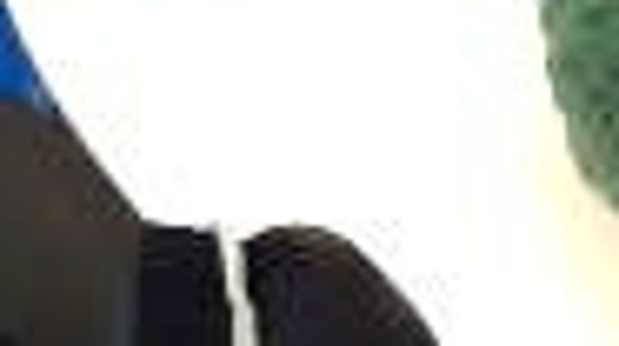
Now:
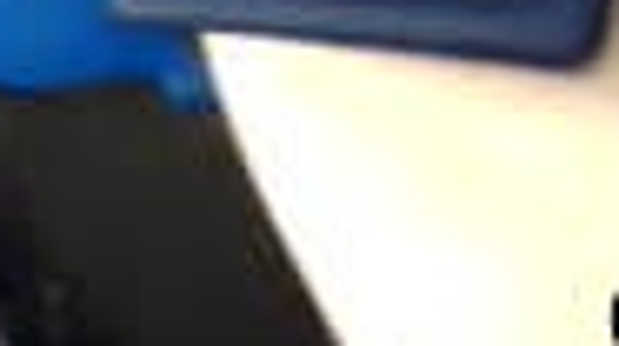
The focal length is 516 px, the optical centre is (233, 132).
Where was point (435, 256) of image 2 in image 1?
[211, 95]
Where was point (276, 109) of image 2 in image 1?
[60, 16]
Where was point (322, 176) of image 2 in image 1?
[103, 65]
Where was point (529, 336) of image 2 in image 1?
[323, 144]
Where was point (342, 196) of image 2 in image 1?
[122, 75]
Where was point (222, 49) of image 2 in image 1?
out of view
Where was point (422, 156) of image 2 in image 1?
[175, 1]
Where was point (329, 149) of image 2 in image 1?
[103, 36]
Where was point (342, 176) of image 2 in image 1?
[118, 55]
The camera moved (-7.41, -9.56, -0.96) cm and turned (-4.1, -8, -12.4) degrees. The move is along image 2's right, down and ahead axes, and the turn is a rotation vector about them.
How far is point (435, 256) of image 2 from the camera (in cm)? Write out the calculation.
Match in image 1: (211, 95)
Lens distortion: too large to triangulate
Estimated depth ≈ 24.9 cm
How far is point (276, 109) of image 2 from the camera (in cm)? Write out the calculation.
Match in image 1: (60, 16)
Lens distortion: too large to triangulate
Estimated depth ≈ 32.5 cm
